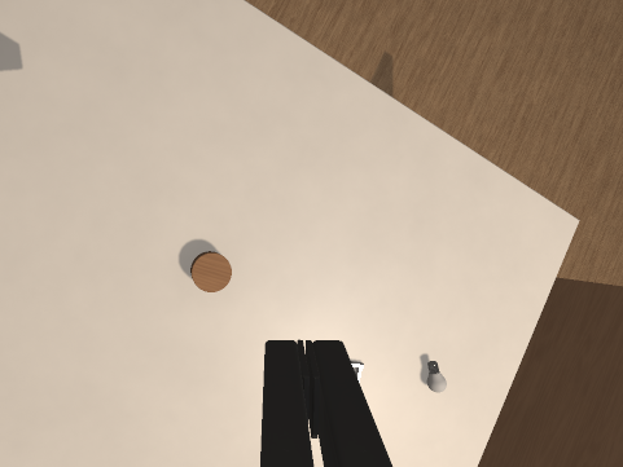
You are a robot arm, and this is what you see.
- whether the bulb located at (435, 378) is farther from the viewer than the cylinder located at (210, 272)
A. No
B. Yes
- B
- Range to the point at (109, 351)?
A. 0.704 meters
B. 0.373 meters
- B
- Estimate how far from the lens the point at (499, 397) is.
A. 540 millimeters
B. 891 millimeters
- A
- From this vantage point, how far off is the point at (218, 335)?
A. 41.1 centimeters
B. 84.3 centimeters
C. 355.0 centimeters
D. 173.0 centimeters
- A
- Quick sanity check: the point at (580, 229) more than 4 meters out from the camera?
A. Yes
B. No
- B
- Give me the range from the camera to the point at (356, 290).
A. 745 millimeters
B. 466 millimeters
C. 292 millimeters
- B
